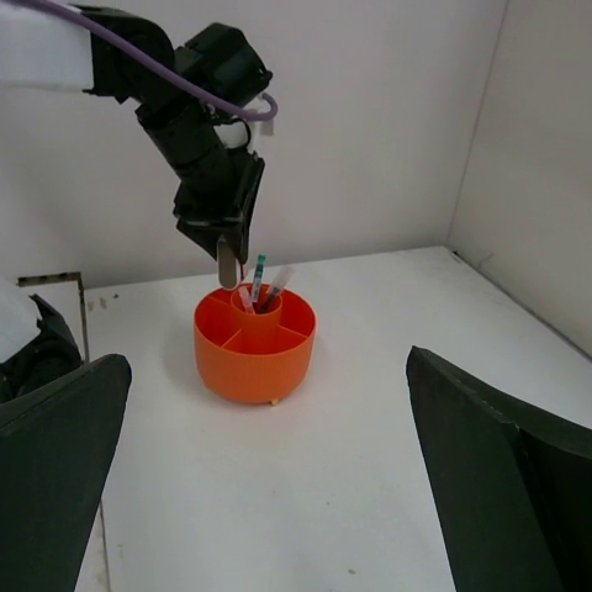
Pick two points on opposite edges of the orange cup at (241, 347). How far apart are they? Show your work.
True span ≈ 13.4 cm
Opposite edges: (195, 347), (311, 347)
Apparent span = 311 − 195 = 116 px
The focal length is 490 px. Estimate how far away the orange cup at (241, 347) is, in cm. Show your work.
Distance = focal length × true span ÷ apparent span = 490 × 13.4 ÷ 116 = 56.6 cm
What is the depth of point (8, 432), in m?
0.086
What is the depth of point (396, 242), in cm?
99.4
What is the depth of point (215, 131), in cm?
47.0
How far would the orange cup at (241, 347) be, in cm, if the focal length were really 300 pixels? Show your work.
Distance = focal length × true span ÷ apparent span = 300 × 13.4 ÷ 116 = 34.7 cm
